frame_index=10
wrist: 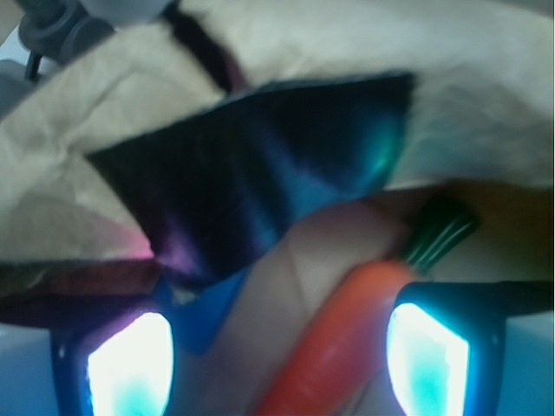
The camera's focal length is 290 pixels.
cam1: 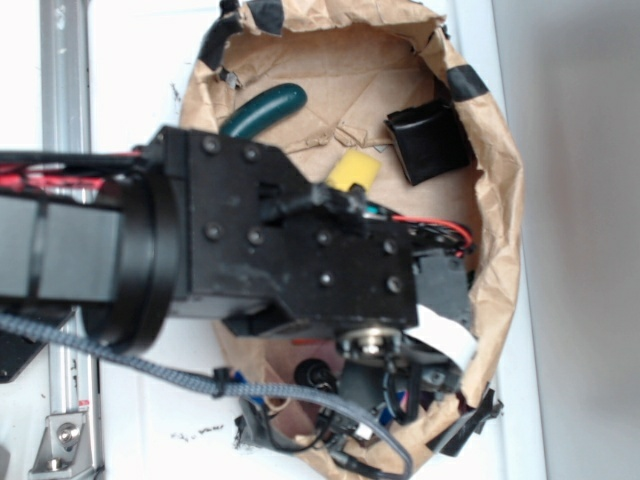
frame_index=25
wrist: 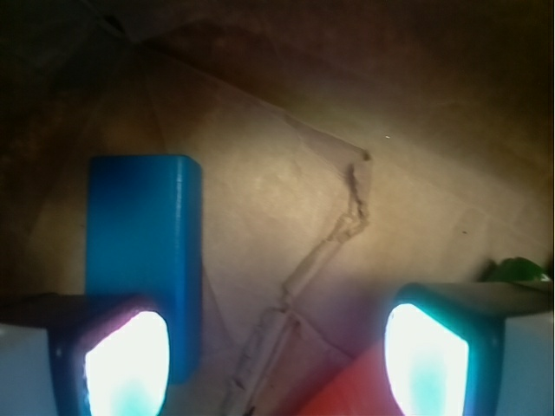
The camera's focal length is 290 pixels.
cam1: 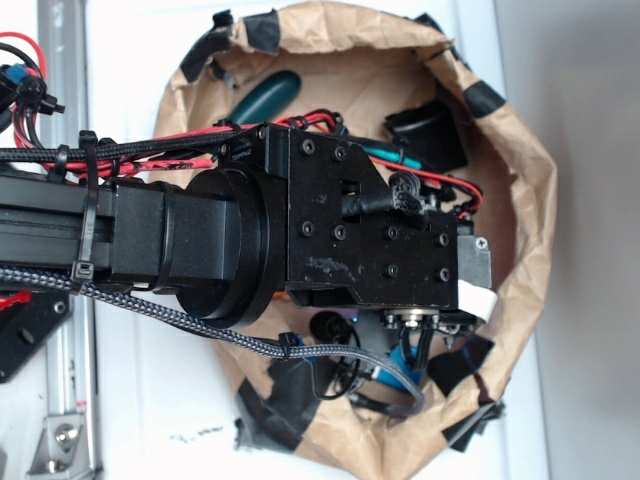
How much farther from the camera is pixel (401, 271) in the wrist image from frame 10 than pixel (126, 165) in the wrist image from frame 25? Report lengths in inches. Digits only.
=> 1.0
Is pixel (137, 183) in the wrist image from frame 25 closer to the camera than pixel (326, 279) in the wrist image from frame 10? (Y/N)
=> Y
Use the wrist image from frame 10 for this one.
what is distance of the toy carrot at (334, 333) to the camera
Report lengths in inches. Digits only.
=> 4.7
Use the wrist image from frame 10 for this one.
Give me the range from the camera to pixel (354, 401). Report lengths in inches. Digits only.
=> 4.6
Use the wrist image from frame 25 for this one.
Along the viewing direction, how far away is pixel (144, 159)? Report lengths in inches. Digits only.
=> 3.8
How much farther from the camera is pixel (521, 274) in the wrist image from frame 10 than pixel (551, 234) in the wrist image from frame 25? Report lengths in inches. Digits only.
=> 0.9
